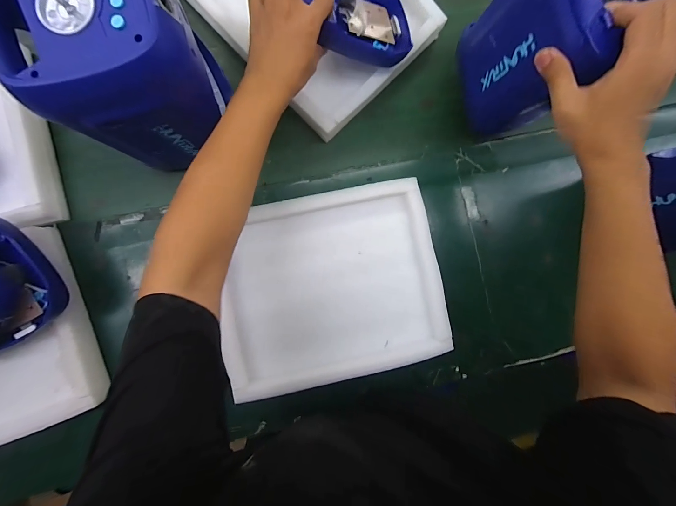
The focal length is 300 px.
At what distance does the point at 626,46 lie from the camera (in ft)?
0.907

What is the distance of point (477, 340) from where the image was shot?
52.7 centimetres

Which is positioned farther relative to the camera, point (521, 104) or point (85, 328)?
point (85, 328)

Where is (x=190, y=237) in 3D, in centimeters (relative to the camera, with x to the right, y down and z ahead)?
(-15.3, -1.6, 30.6)

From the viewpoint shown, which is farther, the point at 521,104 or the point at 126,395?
the point at 521,104

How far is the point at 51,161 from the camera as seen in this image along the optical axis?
463 millimetres

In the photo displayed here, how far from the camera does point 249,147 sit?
1.121 ft

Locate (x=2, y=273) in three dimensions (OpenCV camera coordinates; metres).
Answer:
(-0.435, 0.027, 0.383)

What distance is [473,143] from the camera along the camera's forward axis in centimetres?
54.0

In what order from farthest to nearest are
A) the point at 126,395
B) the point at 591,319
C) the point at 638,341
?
the point at 591,319, the point at 638,341, the point at 126,395

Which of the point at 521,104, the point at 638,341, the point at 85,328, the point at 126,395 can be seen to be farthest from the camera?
the point at 85,328

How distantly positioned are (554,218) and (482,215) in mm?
129

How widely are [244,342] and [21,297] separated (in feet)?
0.989

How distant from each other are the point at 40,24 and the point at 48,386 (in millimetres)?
471

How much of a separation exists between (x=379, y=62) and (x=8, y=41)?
17.05 inches

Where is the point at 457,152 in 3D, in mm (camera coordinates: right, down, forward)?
(215, -182, 533)

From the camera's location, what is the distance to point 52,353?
428 mm

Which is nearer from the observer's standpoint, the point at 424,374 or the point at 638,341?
the point at 638,341

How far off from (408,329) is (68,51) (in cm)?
52.5

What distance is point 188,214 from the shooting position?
30.7 cm

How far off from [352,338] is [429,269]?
175mm

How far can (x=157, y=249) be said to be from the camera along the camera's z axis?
28.9 cm

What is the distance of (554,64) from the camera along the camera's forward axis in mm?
317
